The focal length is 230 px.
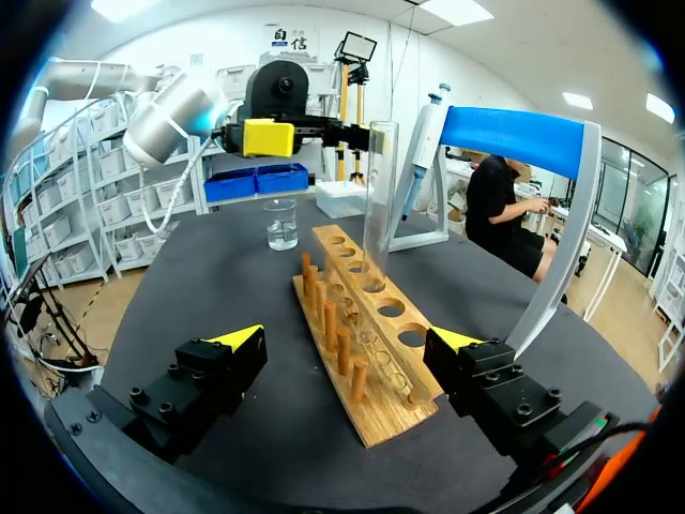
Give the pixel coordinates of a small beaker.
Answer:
(280, 226)

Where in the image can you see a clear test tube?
[377, 202]

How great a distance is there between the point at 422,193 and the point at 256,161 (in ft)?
6.93

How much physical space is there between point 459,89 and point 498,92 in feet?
3.92

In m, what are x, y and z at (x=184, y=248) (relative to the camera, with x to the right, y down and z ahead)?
(-0.362, -0.002, 0.409)

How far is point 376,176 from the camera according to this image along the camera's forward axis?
14.2 centimetres

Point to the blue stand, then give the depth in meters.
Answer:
(514,130), 0.181 meters

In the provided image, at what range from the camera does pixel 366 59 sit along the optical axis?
50.85 inches

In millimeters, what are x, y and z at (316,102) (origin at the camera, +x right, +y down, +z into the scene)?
(-224, -1072, 1378)

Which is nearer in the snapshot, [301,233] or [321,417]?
[321,417]

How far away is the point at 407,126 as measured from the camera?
242.9cm

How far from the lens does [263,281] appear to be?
0.33 m

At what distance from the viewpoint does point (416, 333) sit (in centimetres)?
24.3

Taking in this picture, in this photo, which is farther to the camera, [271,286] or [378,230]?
[271,286]

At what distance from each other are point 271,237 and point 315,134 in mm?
241

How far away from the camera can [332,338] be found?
19.6 cm

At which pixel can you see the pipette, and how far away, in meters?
(422, 138), 0.286 meters

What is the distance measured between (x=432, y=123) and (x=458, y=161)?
199.9 centimetres

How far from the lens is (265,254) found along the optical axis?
399 mm

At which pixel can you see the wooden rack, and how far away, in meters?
(374, 395), 0.163 meters

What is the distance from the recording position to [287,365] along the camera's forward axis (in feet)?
0.66

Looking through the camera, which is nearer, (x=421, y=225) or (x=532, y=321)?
(x=532, y=321)
